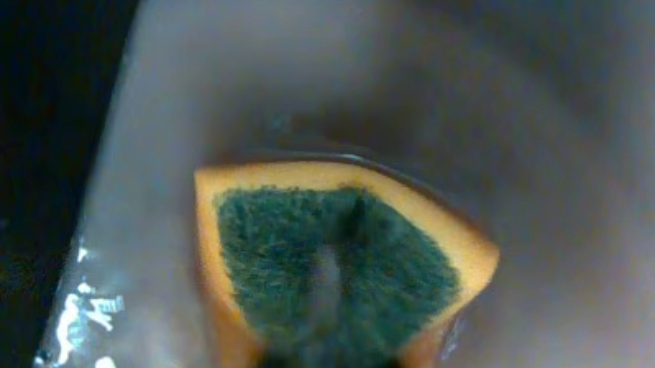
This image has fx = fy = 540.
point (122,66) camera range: 10.5 centimetres
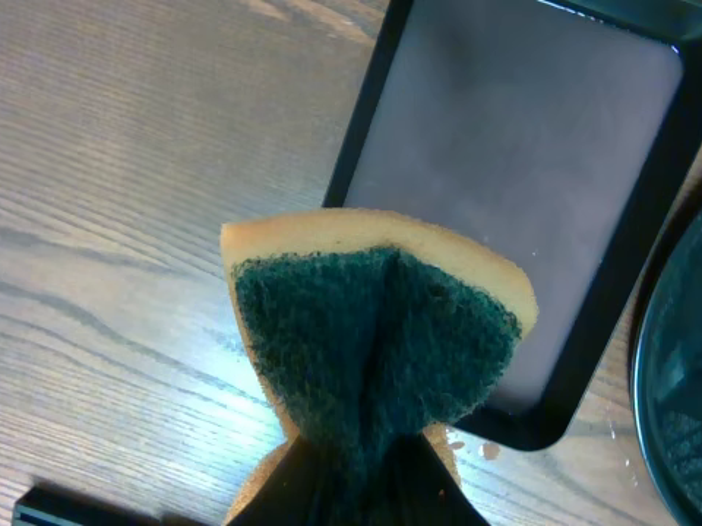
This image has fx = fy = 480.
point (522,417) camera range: 32.2 centimetres
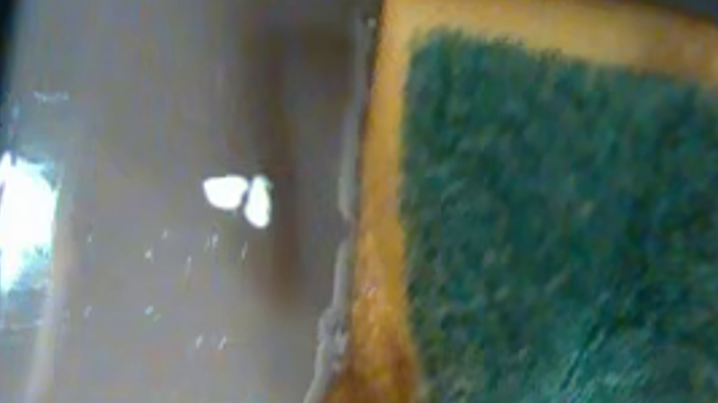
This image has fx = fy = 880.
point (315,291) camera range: 11.2 centimetres
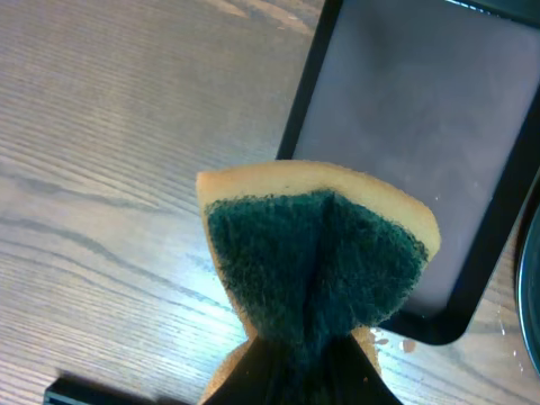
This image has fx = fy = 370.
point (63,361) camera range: 39.2 centimetres
